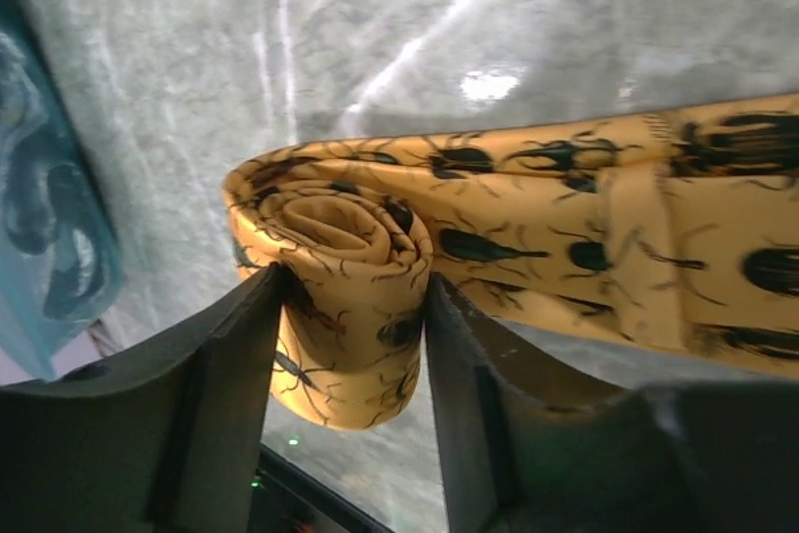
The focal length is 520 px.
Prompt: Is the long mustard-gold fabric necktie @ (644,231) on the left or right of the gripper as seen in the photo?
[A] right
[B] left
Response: A

